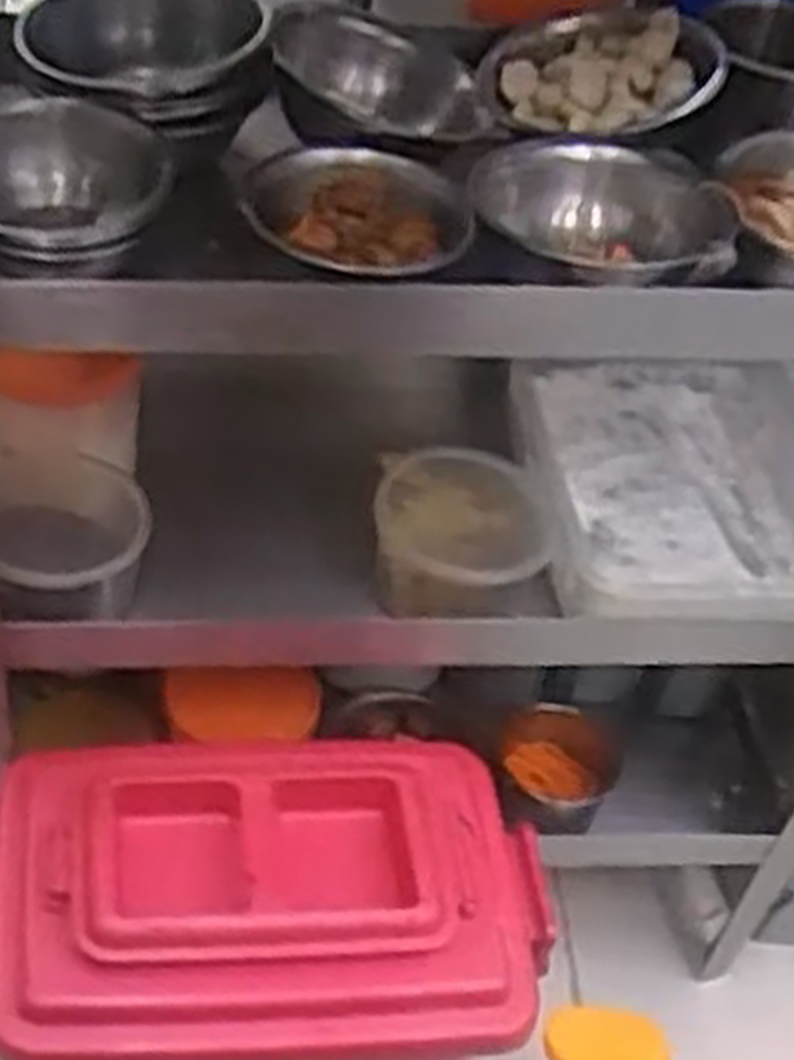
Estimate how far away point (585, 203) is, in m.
0.938
